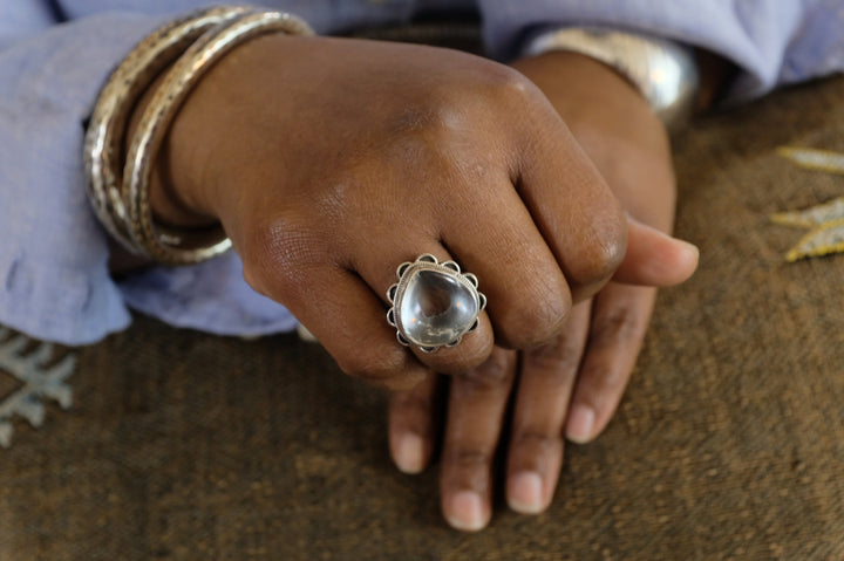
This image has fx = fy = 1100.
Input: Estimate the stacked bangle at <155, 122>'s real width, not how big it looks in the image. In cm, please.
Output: roughly 6.3 centimeters
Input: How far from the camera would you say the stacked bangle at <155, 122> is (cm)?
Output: It's about 27.1 centimeters away.
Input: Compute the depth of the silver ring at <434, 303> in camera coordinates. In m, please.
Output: I'd say 0.228 meters.
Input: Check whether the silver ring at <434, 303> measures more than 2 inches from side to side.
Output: No
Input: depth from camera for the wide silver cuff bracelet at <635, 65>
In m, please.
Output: Its depth is about 0.338 meters.
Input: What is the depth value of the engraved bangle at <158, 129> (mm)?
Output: It's roughly 272 millimeters from the lens.
